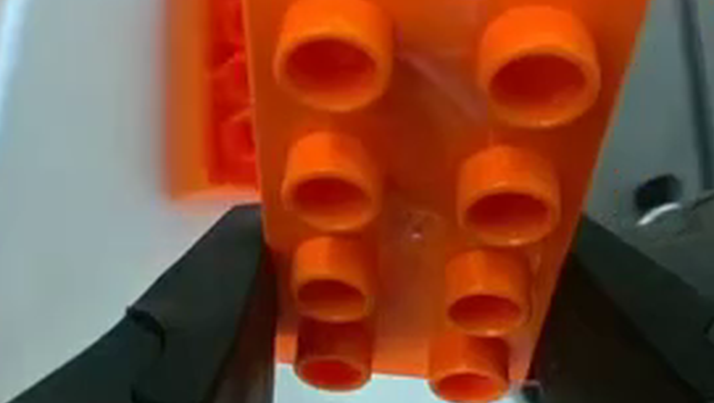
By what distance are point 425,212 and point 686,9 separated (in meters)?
2.148

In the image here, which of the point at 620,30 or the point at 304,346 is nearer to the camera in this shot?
the point at 620,30

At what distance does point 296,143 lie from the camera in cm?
7.8

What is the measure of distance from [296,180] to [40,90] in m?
0.163

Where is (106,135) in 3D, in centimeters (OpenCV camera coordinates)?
(-6.8, -1.8, 22.7)

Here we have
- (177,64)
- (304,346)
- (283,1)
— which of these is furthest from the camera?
(177,64)

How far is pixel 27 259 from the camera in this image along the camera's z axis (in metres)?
0.211

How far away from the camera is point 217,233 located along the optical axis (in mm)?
95

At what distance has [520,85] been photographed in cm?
7.0

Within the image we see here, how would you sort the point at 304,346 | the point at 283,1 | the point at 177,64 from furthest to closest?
1. the point at 177,64
2. the point at 304,346
3. the point at 283,1

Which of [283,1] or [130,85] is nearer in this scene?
[283,1]

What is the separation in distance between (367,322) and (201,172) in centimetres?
13.3

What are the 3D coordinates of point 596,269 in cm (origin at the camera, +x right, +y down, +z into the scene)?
(2.4, 0.7, 8.8)

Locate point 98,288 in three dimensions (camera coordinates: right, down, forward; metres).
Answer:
(-0.067, 0.022, 0.221)

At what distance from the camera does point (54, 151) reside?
21.8 cm

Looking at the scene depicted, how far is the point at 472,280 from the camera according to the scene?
0.285 feet

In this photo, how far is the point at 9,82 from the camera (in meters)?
0.212

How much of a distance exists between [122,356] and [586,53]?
43 millimetres

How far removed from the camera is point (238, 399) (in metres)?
0.074

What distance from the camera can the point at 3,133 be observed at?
8.34 inches

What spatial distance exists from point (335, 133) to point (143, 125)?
168 mm

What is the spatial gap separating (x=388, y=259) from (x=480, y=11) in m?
0.032
